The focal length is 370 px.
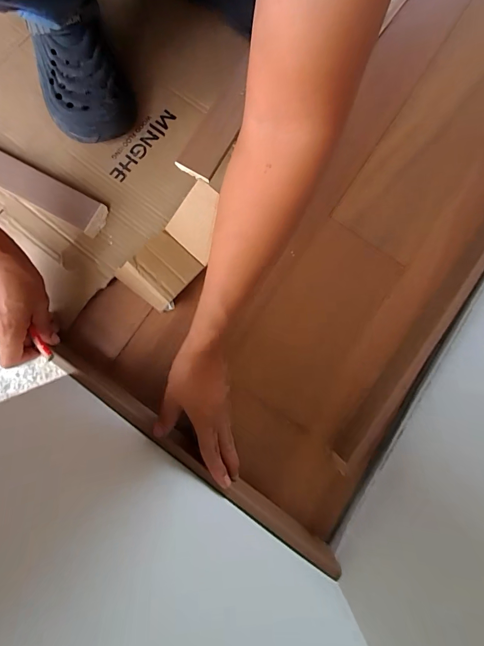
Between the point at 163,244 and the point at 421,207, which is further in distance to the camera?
the point at 421,207

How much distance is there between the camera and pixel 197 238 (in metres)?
0.482

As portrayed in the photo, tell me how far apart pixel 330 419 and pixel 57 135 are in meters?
0.573

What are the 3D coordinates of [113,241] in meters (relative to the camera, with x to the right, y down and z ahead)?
(-0.186, -0.120, 0.496)

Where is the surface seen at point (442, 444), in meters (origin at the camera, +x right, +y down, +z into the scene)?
(0.230, 0.130, 0.493)

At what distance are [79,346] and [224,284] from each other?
249 mm

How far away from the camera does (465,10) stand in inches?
22.35

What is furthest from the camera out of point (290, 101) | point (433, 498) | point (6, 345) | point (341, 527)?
point (341, 527)

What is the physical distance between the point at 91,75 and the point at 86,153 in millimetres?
110

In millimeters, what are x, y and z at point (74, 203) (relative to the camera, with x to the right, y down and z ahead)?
(-240, -172, 476)

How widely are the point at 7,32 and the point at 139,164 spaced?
308mm

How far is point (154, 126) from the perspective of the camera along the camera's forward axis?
0.502m

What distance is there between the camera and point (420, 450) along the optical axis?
0.505 meters

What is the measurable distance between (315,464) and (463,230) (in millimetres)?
393

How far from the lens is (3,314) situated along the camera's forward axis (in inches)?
15.63

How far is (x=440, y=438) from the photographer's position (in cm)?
49.7

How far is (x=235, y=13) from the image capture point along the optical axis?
1.564 feet

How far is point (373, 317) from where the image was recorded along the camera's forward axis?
1.782 ft

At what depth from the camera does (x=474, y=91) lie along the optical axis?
1.851 feet

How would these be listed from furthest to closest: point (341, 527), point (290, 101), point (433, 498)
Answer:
1. point (341, 527)
2. point (433, 498)
3. point (290, 101)

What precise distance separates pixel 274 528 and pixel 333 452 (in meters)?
0.118

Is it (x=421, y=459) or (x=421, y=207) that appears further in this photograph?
(x=421, y=207)

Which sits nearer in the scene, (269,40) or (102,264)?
(269,40)
